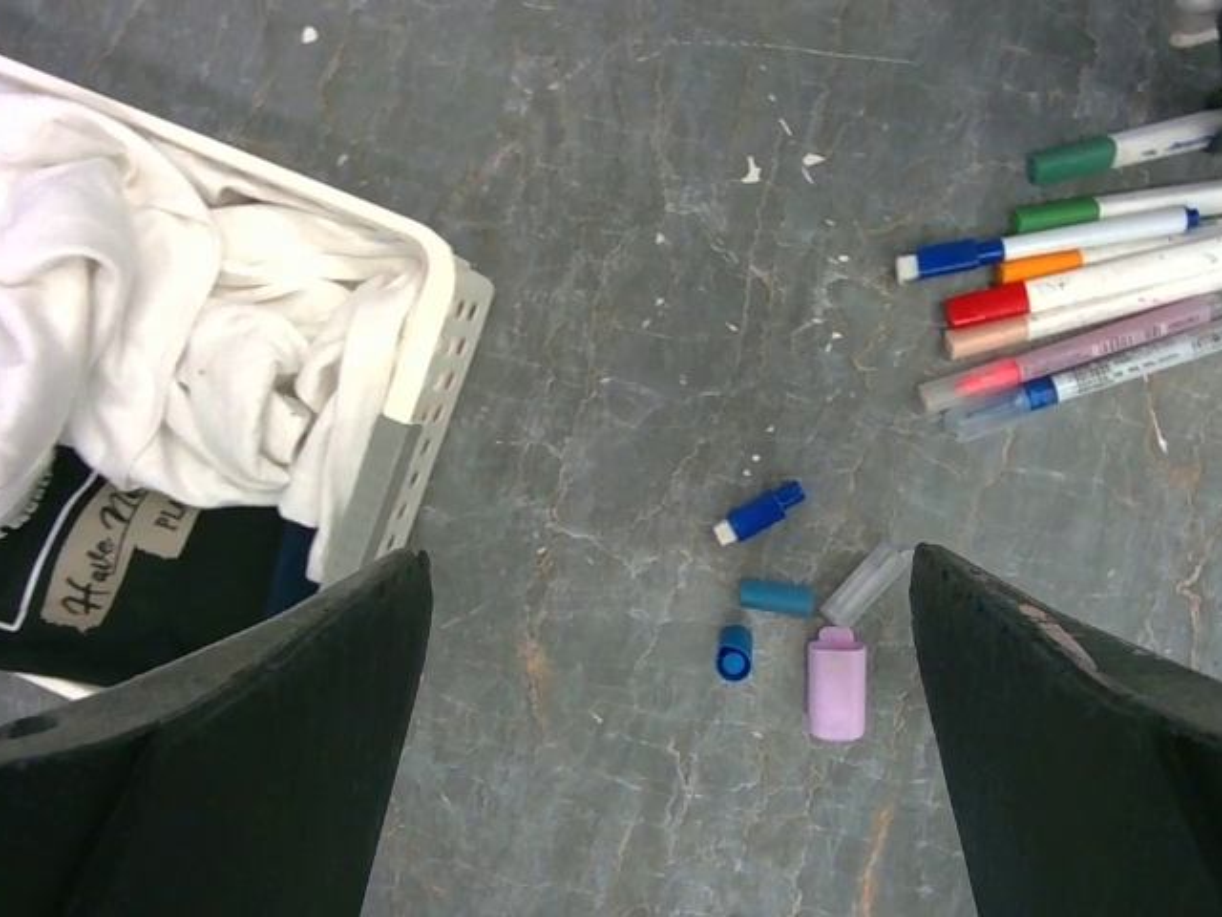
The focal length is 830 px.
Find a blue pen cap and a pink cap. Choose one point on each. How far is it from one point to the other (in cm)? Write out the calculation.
Blue pen cap: at (768, 597), depth ≈ 34.7 cm
Pink cap: at (835, 705), depth ≈ 33.8 cm
Gap across the image ≈ 5.1 cm
Depth gap = 34.7 - 33.8 = 0.9 cm
Distance = sqrt(gap across the image^2 + depth gap^2) = sqrt(5.1^2 + 0.9^2) = 5.2 cm
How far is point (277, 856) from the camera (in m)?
0.091
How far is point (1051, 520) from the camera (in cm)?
34.0
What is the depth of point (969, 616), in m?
0.118
